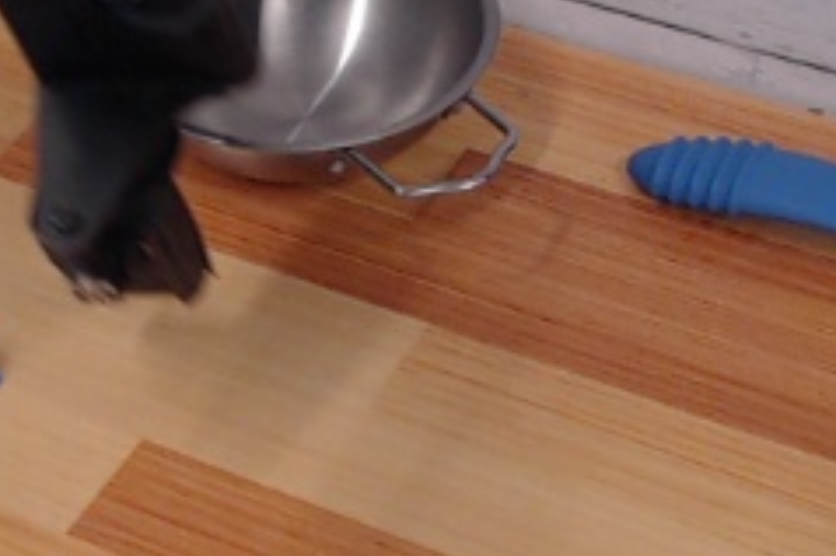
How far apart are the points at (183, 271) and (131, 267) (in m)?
0.01
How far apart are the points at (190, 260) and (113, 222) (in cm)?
3.0
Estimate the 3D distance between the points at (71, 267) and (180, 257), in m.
0.03
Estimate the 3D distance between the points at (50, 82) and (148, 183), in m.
0.03
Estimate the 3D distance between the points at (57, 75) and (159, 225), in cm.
3.6
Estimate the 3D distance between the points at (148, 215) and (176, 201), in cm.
1.3
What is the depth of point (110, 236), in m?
0.43
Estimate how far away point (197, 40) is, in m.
0.41
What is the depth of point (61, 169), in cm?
42.0
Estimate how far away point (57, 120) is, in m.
0.42
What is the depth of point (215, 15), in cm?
40.4
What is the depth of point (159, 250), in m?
0.44
